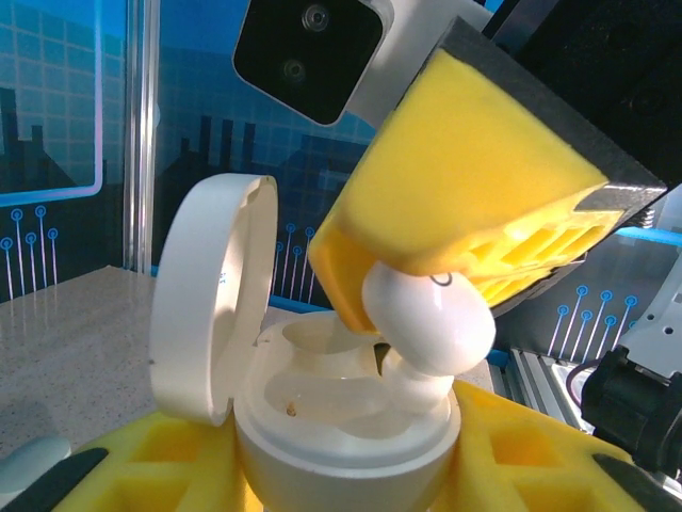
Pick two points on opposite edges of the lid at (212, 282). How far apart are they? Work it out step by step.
Physical size ≈ 3.6 cm
Opposite edges: (193, 417), (229, 174)
Apparent size = sqrt((229 - 193)^2 + (417 - 174)^2) = 246 px
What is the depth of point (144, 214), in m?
0.801
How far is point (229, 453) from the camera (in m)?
0.061
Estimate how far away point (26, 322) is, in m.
0.553
